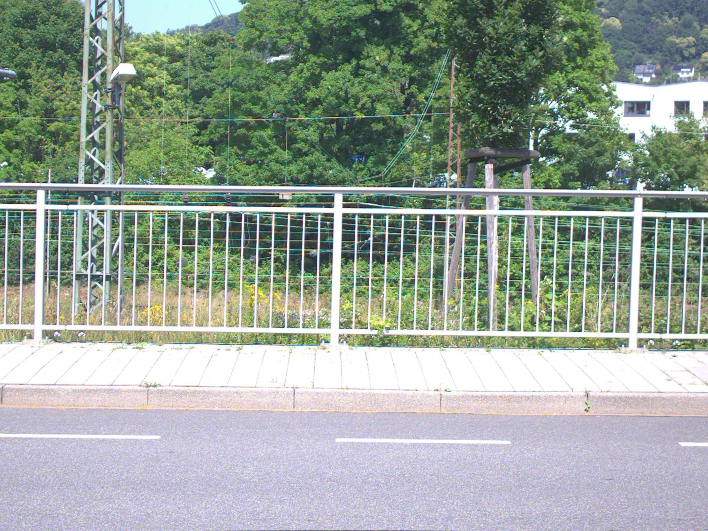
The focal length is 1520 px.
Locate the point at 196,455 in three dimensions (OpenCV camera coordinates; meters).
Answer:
(-0.83, 1.00, 7.99)

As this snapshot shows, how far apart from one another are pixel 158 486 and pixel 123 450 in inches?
42.1

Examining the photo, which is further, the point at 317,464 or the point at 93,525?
the point at 317,464

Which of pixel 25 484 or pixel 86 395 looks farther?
pixel 86 395

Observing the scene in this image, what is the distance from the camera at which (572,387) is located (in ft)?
34.0

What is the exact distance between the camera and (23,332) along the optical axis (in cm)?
1229

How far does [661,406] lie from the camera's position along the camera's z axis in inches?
405

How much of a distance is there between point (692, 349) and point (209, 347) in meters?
3.83

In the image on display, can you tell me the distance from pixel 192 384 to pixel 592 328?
3.72 metres

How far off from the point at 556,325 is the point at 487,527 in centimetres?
787

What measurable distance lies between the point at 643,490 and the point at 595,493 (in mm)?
222

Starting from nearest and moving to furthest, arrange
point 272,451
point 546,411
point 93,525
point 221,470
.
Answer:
point 93,525
point 221,470
point 272,451
point 546,411

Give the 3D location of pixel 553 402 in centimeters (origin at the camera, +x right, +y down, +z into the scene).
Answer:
(135, 93, 1031)

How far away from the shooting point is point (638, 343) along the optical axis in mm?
12347

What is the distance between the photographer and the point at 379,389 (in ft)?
33.9

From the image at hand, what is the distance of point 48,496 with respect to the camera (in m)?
6.80

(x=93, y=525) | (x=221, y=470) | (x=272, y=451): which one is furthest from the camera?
(x=272, y=451)

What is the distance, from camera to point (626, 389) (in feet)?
33.9

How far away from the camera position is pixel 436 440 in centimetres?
862

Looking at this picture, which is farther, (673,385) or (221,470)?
(673,385)

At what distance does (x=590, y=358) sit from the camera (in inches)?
454

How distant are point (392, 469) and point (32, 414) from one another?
8.82ft

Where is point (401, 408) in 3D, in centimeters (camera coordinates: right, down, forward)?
(31, 92, 982)
